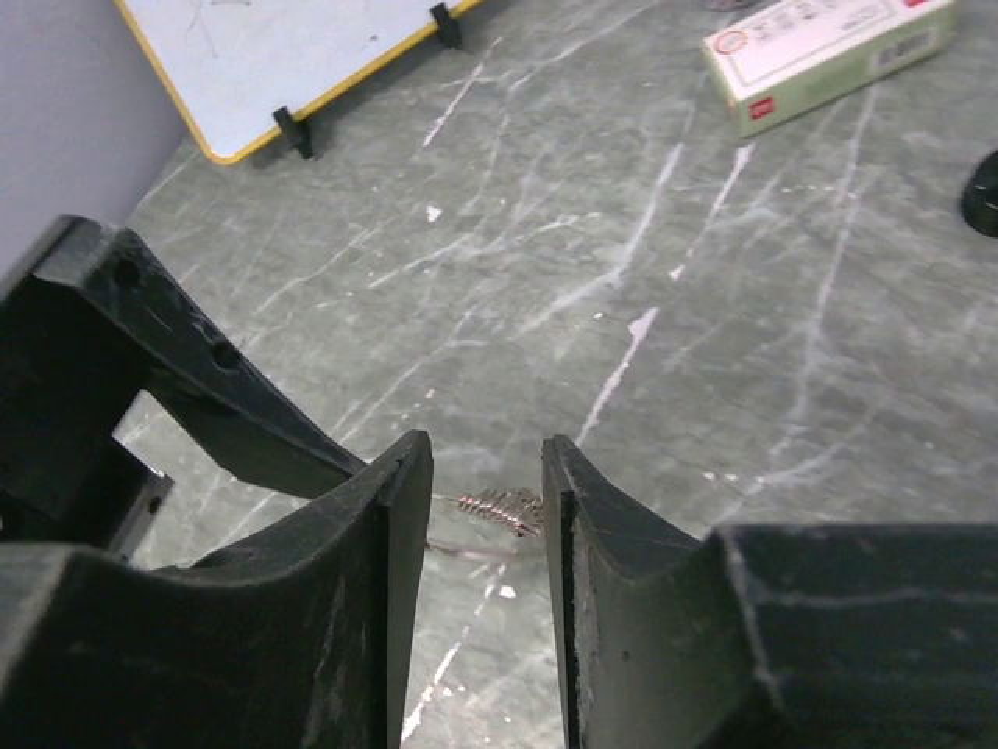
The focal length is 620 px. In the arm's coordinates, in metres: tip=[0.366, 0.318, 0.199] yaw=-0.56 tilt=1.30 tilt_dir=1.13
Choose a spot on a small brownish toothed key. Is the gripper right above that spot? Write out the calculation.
Small brownish toothed key: pixel (507, 506)
Going straight down, the gripper lands at: (647, 535)
Offset right in the picture ≈ -0.075 m
Offset up in the picture ≈ 0.018 m
Picture right, in the arm's axes = (cos(yaw), sin(yaw)) = (cos(-0.56), sin(-0.56)) = (0.847, -0.531)
Picture up, in the arm's axes = (-sin(yaw), cos(yaw)) = (0.531, 0.847)
Move = offset right · picture right + offset up · picture up = -0.075 · (0.847, -0.531) + 0.018 · (0.531, 0.847) = (-0.054, 0.055) m
New position = tip + move = (0.366, 0.318) + (-0.054, 0.055) = (0.312, 0.373) m
Length of the move = √((-0.054)² + 0.055²) = 0.077 m
Lined up (within 0.02 m)? 0.077 ≥ 0.02, so no
